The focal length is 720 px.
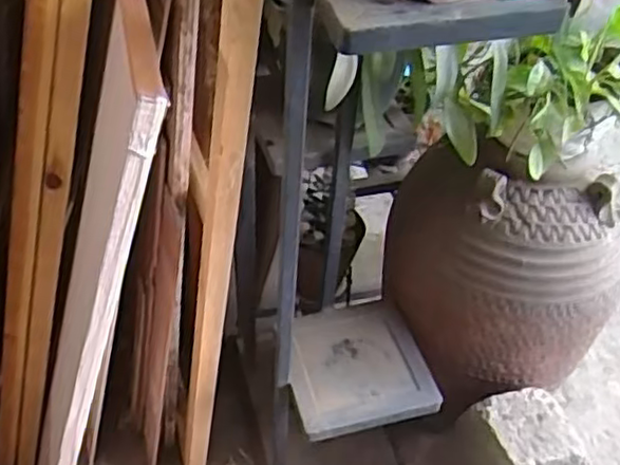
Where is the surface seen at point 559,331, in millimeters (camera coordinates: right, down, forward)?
(362, 143, 1048)

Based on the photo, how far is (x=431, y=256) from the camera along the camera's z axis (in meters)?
1.076

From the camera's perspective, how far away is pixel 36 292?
98.6cm

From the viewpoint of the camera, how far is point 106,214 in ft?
3.349

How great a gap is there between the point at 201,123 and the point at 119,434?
64.8 cm

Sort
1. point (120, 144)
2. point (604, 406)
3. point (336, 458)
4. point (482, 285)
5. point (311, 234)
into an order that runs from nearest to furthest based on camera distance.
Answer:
1. point (120, 144)
2. point (482, 285)
3. point (311, 234)
4. point (336, 458)
5. point (604, 406)

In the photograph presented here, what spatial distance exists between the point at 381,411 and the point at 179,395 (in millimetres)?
417

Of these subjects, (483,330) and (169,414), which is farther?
(169,414)

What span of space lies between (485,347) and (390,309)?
0.167 m

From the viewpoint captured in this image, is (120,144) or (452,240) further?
(452,240)

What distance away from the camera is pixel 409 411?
102.1cm

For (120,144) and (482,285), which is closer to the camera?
(120,144)

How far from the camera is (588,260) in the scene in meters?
1.004

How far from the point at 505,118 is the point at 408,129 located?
5.75 inches

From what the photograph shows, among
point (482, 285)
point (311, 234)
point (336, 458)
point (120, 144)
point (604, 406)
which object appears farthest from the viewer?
point (604, 406)

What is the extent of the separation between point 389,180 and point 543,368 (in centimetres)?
41.8

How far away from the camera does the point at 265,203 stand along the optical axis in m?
1.132

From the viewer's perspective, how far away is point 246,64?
0.713 meters

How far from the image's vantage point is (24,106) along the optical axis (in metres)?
0.771

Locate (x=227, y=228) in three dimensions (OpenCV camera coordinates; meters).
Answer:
(-0.098, -0.004, 0.856)

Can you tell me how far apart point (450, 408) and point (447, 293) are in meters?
0.249

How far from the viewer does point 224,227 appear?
0.854 meters

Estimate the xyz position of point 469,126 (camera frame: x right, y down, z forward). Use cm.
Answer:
(19.1, -12.7, 86.7)
